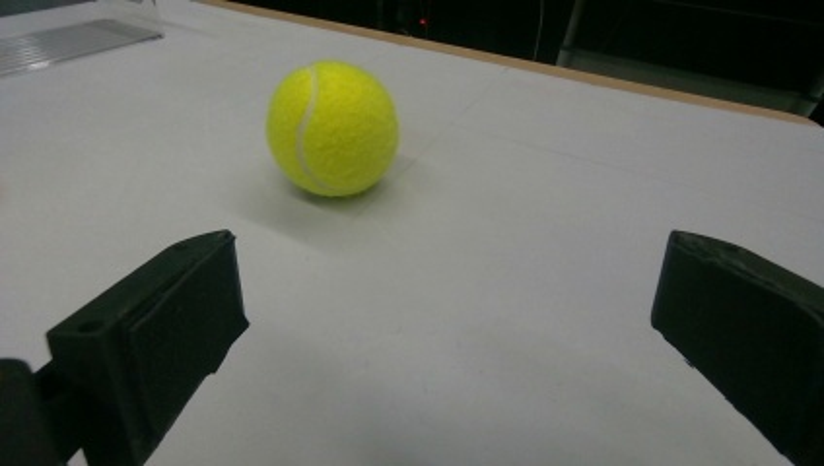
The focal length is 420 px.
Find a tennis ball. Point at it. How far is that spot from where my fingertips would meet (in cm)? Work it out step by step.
Where the fingertips would meet: pixel (444, 257), depth: about 11.2 cm
Tennis ball: pixel (331, 121), depth: about 18.5 cm
Ahead = object depth - fingertip depth = 18.5 - 11.2 = 7.3 cm
Right of the fingertips: about -4.4 cm
Down from the fingertips: about -5.5 cm
Distance = sqrt(ahead^2 + right^2 + down^2) = sqrt(7.3^2 + (-4.4)^2 + (-5.5)^2) = 10.1 cm
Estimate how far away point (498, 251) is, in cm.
20.3
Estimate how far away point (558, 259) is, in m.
0.201
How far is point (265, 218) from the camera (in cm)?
21.1
